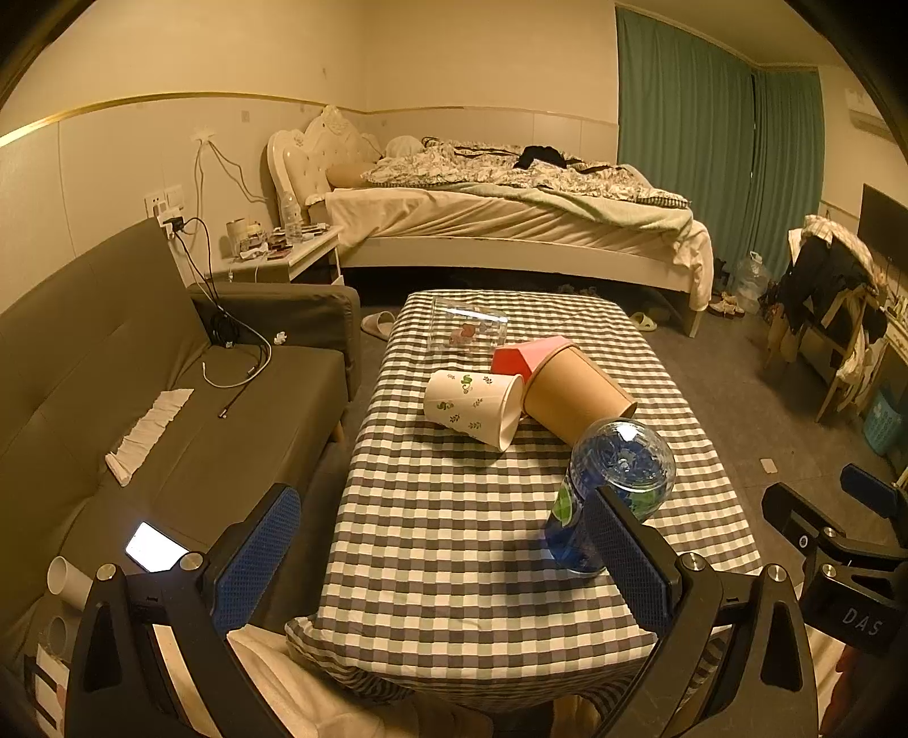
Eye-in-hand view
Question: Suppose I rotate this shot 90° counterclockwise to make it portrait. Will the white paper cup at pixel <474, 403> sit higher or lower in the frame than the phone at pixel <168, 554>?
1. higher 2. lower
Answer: 1.

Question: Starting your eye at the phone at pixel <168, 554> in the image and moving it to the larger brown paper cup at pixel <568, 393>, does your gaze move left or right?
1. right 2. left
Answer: 1.

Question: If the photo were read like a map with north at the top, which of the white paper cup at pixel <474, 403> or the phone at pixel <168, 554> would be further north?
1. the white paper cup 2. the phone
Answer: 1.

